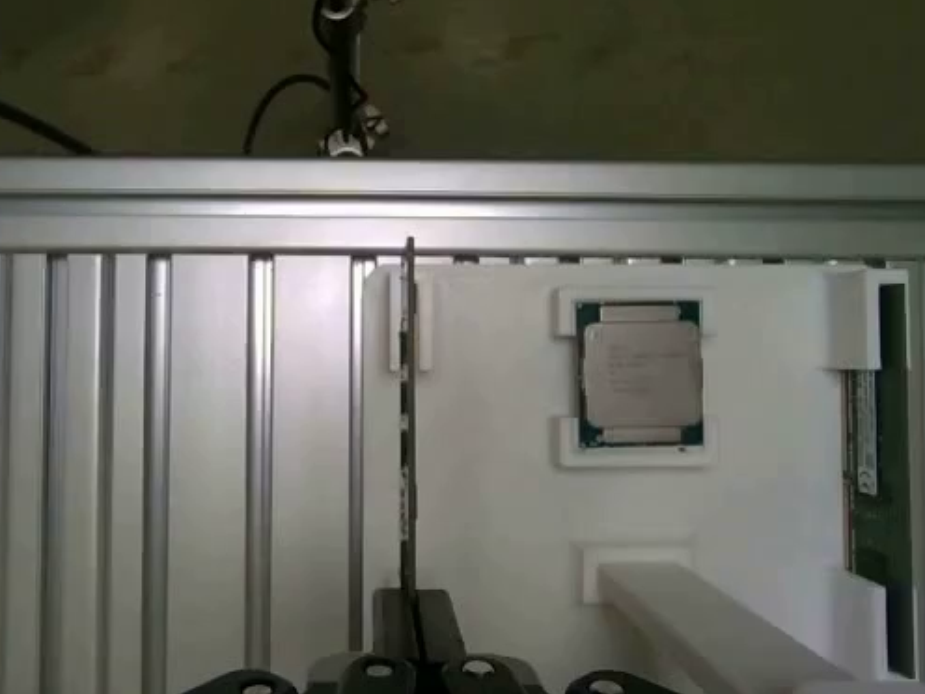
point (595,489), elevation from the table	0 in.
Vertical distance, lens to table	11 in.
